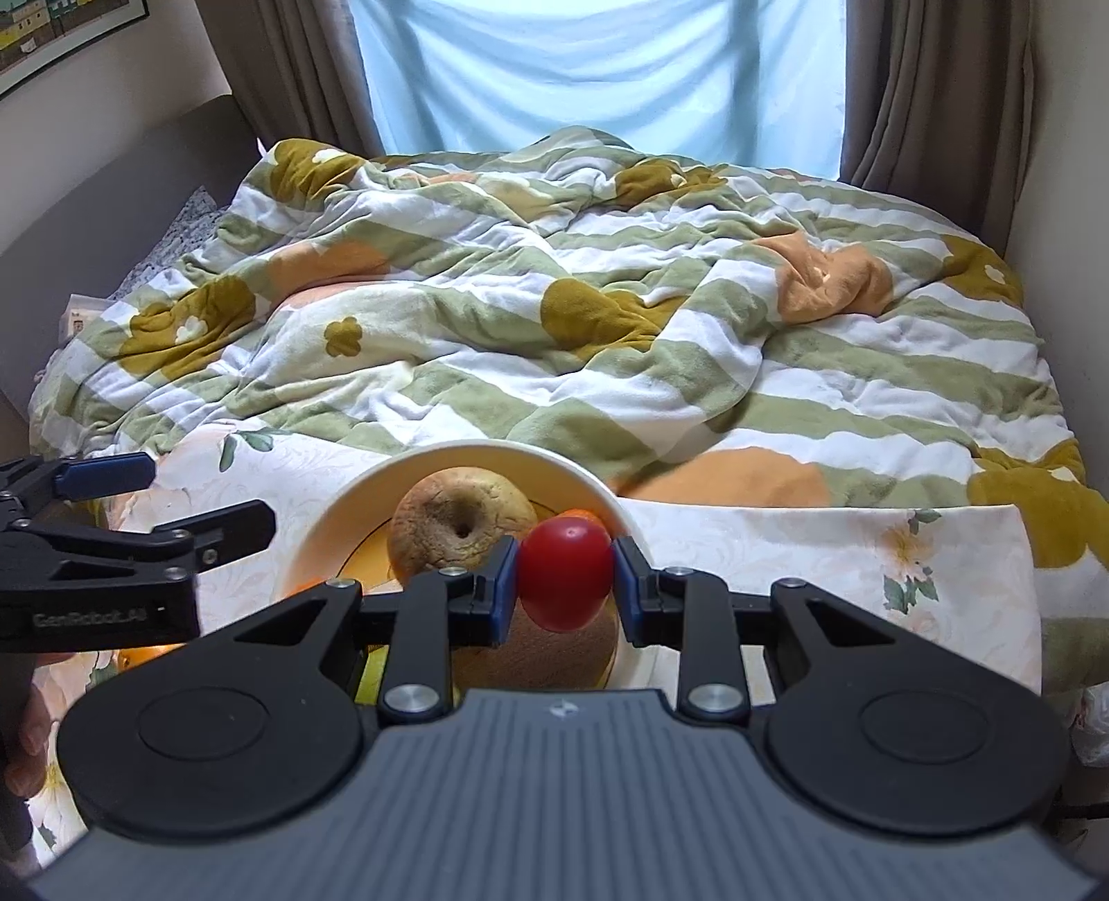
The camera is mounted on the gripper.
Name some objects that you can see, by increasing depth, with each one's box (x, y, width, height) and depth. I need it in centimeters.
brown round fruit: [452, 604, 166, 88]; 19.1 cm
brown round fruit: [387, 467, 150, 118]; 21.7 cm
round bowl: [278, 439, 378, 249]; 26.9 cm
striped floral blanket: [31, 128, 1078, 562]; 54.9 cm
blue sheer curtain: [351, 0, 495, 177]; 97.9 cm
brown curtain: [198, 0, 184, 157]; 100.4 cm
patterned pillow: [108, 186, 119, 117]; 101.5 cm

